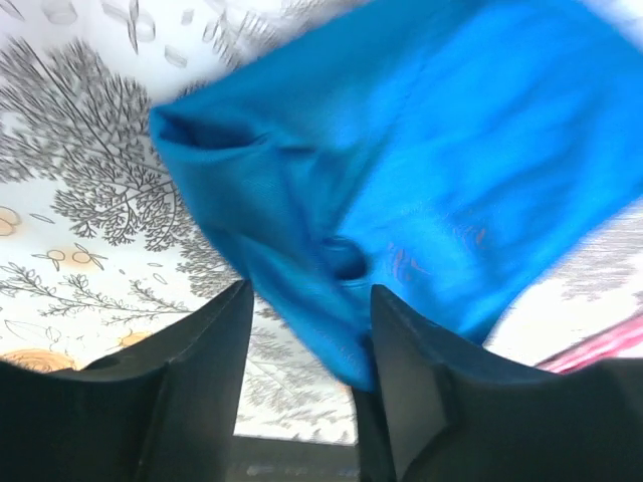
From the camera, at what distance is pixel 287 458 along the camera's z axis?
0.410m

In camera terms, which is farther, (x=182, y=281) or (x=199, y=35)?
(x=182, y=281)

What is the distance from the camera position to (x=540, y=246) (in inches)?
8.36

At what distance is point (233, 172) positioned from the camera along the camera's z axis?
0.131 m

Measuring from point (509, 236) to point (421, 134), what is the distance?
3.64 inches

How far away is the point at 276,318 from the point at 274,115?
12.6 centimetres

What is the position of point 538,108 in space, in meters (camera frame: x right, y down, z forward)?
(0.088, -0.053, 0.153)

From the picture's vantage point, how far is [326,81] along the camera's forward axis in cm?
12.4

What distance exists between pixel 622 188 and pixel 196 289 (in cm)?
21.9

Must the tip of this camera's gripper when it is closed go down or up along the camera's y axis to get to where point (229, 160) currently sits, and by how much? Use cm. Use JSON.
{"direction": "up", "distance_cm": 4.5}

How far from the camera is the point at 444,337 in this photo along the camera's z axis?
92 mm

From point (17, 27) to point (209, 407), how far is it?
4.27 inches

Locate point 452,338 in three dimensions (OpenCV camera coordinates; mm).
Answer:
(33, 22, 92)

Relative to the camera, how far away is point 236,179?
0.437ft

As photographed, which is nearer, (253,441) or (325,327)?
(325,327)

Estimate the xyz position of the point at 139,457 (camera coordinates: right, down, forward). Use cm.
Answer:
(-2.7, 3.2, 5.9)

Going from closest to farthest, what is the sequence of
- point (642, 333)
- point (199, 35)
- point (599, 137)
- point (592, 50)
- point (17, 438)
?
point (17, 438) → point (199, 35) → point (592, 50) → point (599, 137) → point (642, 333)

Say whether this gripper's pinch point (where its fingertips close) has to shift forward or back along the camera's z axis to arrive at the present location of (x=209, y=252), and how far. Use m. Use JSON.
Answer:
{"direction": "forward", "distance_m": 0.025}

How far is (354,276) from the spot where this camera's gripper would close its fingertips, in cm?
4.7

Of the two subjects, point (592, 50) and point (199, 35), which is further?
point (592, 50)

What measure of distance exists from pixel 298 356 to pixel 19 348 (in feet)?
0.502

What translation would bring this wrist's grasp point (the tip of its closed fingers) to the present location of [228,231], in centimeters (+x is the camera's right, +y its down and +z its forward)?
(-3.1, -2.3, 0.0)

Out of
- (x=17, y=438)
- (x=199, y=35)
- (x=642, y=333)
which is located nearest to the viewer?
(x=17, y=438)

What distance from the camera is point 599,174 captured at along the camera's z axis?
0.186 meters

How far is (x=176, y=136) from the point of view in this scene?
0.414 ft

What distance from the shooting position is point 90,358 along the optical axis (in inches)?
8.40
